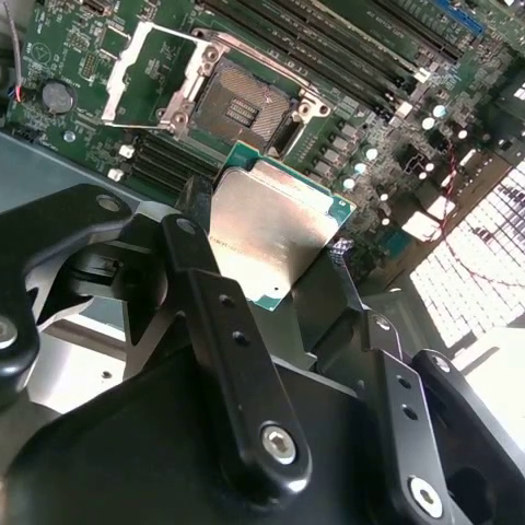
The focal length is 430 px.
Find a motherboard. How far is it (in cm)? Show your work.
Position in the image: (357, 93)
Endpoints: (8, 118), (477, 118)
Span in pixels = 477 - 8 = 469 px
Physical span ≈ 32.3 cm
Depth = focal length · physical span / span in pixels = 430 · 32.3 / 469 = 29.6 cm
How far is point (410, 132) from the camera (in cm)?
29.9
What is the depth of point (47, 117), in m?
0.299
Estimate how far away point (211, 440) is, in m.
0.066
